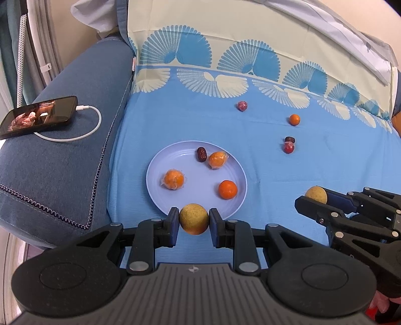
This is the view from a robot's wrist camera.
[request] How far back from the lens is the wrapped red fruit near [242, 105]? A rough figure will do.
[reply] 531 millimetres
[request] How far back from the lens is the spot at pixel [162, 78]? A rough figure will do.
[reply] 608 millimetres
[request] How far is the yellow-green round fruit near [194, 219] from me, looking through this camera? A rough figure will do.
[reply] 133 millimetres
